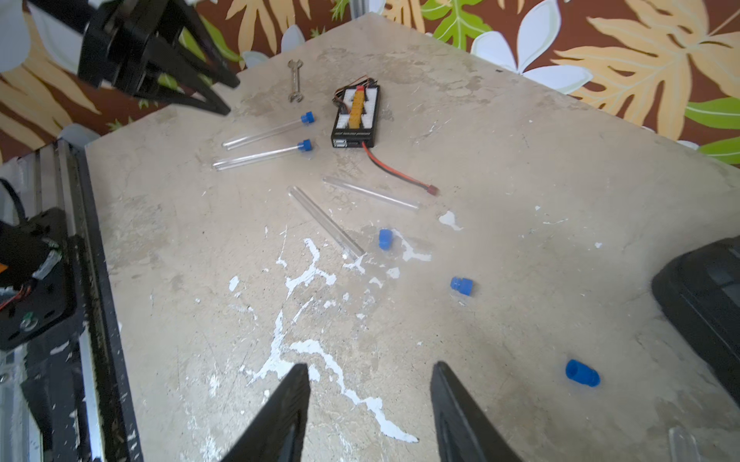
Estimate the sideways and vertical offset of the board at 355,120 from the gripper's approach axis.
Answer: 1.0 in left and 1.9 in up
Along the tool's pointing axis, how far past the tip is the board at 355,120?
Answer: 15.0 in
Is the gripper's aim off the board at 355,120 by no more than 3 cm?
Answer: no
